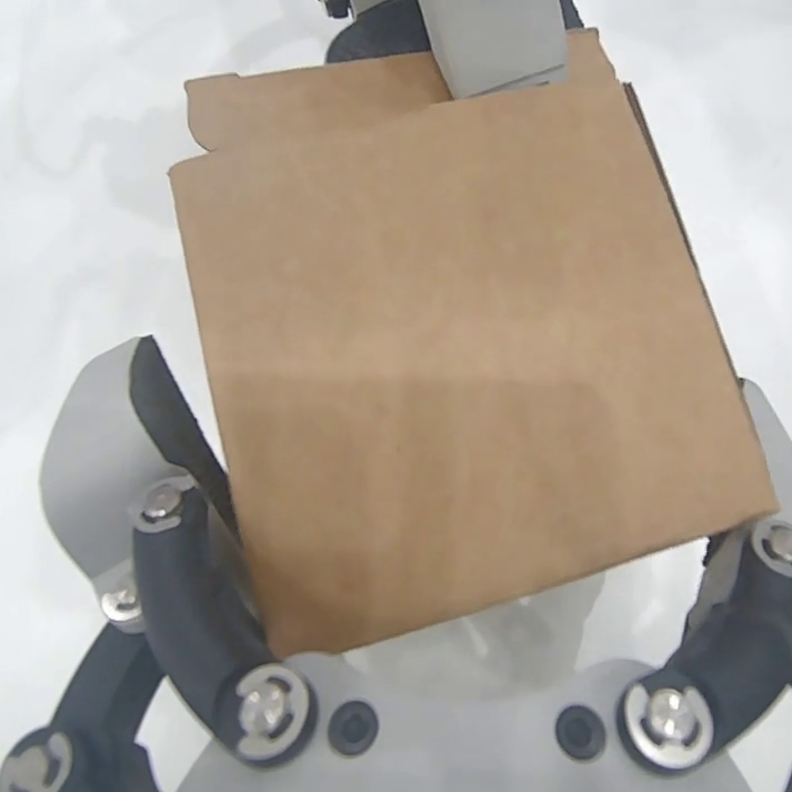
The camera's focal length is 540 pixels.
> Set the gripper width for the carton: how wide is it?
Roughly 8.2 centimeters
> Range to the carton?
Roughly 8.4 centimeters
